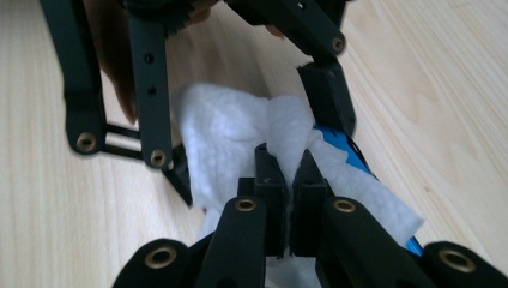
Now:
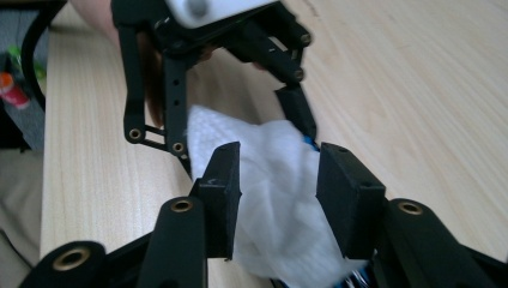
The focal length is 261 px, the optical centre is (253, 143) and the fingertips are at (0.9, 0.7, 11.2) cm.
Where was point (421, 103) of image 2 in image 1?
[484, 84]
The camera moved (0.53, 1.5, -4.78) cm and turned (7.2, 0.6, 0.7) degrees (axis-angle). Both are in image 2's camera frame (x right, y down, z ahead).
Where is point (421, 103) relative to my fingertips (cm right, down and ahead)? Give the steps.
Same point in image 1: (484, 84)
Lens distortion: small
Without the rotation = (484, 84) rotated by (-7.2, -0.6, -0.7) degrees = (474, 115)
Parallax in x = 474 - 421 = 53 px
Pixels from centre = 474 - 253 = 221 px
Depth = (focal length × move right - pixels from centre × move ahead) / parallax = (261 × 0.53 - 221 × (-4.78)) / 53 = (138.33 - (-1056.38)) / 53 = 1194.71 / 53 = 22.5 cm
Right of the camera = (x - centre x) × depth / focal length = (421 - 253) × 22.5 / 261 = 14.5 cm
Down from the camera = (y - centre y) × depth / focal length = (103 - 143) × 22.5 / 261 = -3.4 cm
From the fingertips = (right, down, depth) - fingertips = (14.5, -3.4, 22.5) - (0.9, 0.7, 11.2) = (13.6, -4.1, 11.3) cm
Between the fingers? no
